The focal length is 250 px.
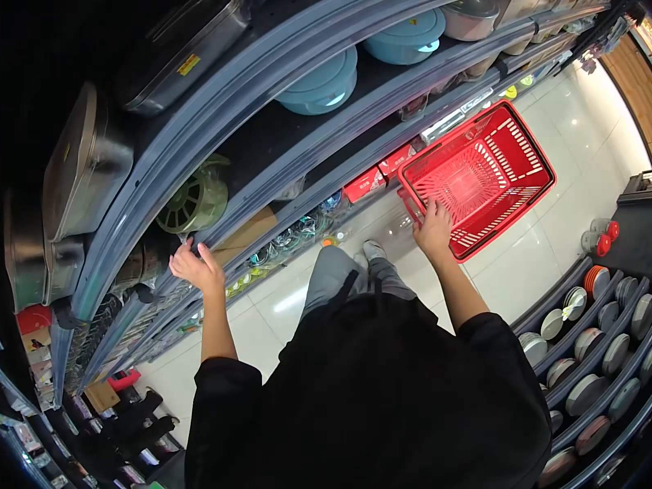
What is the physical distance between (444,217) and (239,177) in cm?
47.1

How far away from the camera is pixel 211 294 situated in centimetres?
46.1

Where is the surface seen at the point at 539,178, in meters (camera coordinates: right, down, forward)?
(0.711, -0.211, 0.587)

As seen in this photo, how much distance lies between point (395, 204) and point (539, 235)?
1058 mm

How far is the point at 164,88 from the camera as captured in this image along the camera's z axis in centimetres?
18.1

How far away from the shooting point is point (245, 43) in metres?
0.167

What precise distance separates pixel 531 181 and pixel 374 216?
0.820 metres

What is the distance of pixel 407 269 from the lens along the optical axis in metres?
1.195

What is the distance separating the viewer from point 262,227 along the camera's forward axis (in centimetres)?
71.9

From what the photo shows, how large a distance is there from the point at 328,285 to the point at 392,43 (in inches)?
22.89

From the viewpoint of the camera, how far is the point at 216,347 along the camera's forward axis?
1.349ft

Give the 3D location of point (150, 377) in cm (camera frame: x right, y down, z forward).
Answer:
(-166.3, 128.3, 169.6)

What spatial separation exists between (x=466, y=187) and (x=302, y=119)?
719 mm

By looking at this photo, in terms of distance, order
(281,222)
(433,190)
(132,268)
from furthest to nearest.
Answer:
1. (433,190)
2. (281,222)
3. (132,268)

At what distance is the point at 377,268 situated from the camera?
119.4 cm

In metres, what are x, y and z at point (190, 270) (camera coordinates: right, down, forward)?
(-0.274, 0.054, 0.454)

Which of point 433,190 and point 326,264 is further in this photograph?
point 433,190

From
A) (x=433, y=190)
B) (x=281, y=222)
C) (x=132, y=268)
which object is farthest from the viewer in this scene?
(x=433, y=190)

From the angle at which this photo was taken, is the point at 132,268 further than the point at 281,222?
No

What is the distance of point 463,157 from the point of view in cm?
81.1

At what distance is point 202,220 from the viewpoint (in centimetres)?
40.2

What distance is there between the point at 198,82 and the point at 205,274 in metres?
0.376
